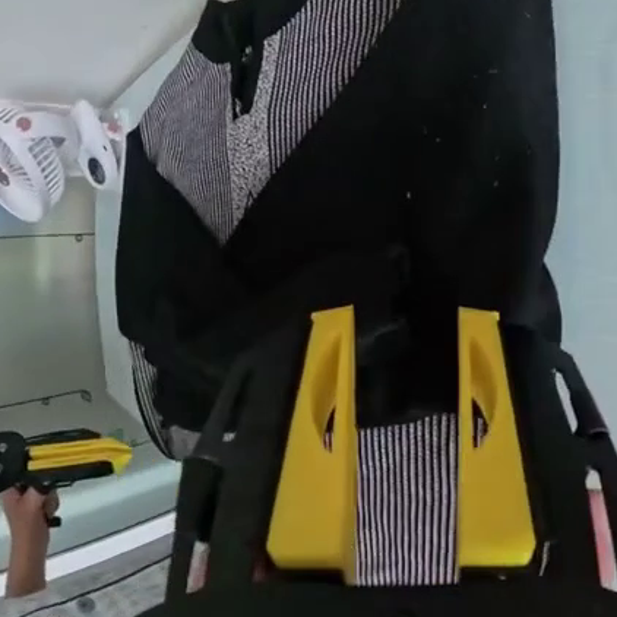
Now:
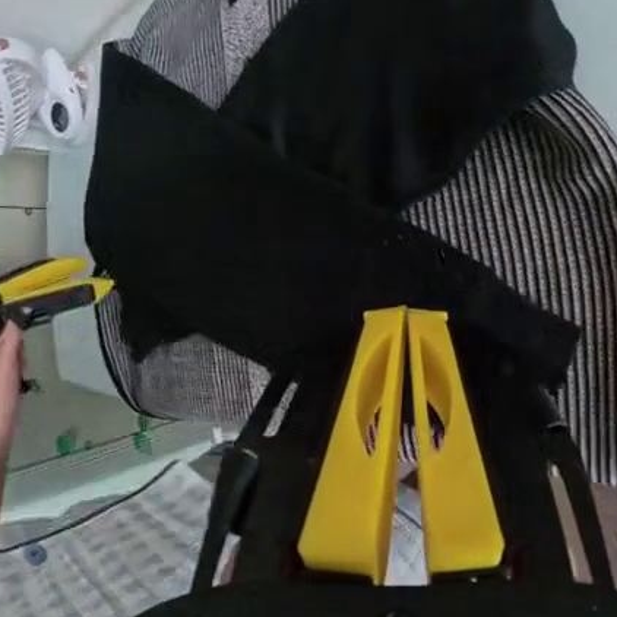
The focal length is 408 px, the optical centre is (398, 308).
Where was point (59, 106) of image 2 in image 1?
[94, 161]
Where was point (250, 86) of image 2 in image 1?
[249, 237]
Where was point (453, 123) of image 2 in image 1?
[419, 379]
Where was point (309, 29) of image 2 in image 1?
[299, 195]
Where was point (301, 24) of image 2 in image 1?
[293, 184]
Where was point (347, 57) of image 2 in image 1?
[332, 250]
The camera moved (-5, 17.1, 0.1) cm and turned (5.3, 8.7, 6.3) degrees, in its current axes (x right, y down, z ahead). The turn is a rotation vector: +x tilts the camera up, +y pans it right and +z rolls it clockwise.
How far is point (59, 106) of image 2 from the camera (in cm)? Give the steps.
In image 1: (94, 161)
Lens distortion: too large to triangulate
Depth ≈ 43.0 cm
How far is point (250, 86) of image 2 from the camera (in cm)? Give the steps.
In image 1: (249, 237)
Lens distortion: too large to triangulate
Depth ≈ 30.0 cm
